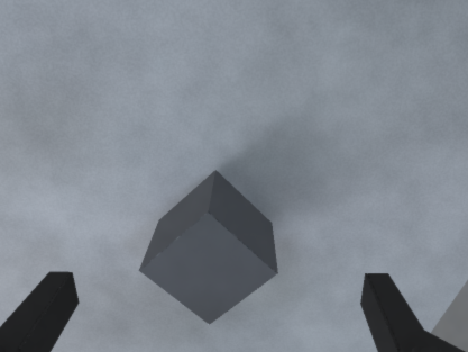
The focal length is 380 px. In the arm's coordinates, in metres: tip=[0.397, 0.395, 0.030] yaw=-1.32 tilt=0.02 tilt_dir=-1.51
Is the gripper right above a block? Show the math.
Block: at (211, 250)
Where the gripper would land: (221, 264)
Gap right in the image ≈ -0.004 m
Gap up in the image ≈ 0.006 m
Image right, in the arm's axes = (cos(yaw), sin(yaw)) = (cos(-1.32), sin(-1.32)) = (0.248, -0.969)
Image up, in the arm's axes = (-sin(yaw), cos(yaw)) = (0.969, 0.248)
Move = gap right × image right + gap up × image up = -0.004 × (0.248, -0.969) + 0.006 × (0.969, 0.248) = (0.005, 0.005) m
New position = tip + move = (0.397, 0.395) + (0.005, 0.005) = (0.402, 0.400) m
Length of the move = √(0.005² + 0.005²) = 0.007 m
Lined up (within 0.02 m)? 0.007 < 0.02, so yes
